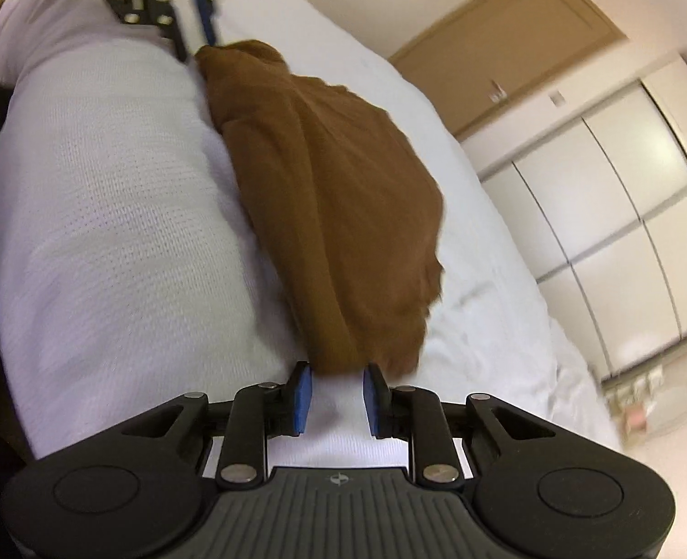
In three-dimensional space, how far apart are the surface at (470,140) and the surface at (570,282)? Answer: 1.14 m.
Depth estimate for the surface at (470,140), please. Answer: 2.04 m.
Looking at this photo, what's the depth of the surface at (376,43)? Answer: 2.02 m.
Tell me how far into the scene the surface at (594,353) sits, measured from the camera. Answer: 1.78 m.
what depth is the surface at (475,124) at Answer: 1.99 m.
